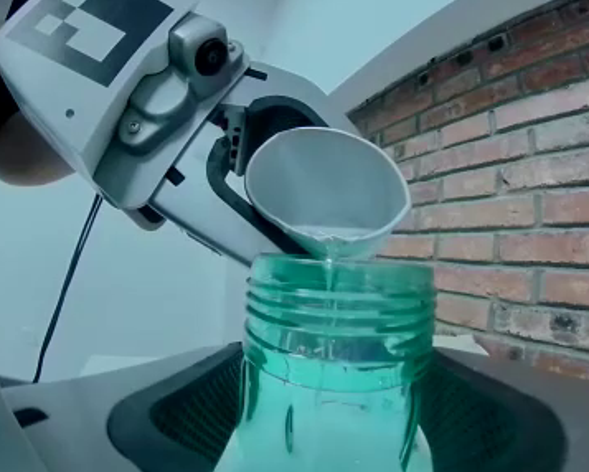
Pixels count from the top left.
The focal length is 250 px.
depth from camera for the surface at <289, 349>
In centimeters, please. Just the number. 6.6
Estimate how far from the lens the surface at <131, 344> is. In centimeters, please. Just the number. 114.8
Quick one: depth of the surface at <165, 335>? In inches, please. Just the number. 47.9
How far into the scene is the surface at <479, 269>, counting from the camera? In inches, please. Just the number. 13.5
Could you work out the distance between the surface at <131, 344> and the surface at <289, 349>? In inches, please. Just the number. 58.1
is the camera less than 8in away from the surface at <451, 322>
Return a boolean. False
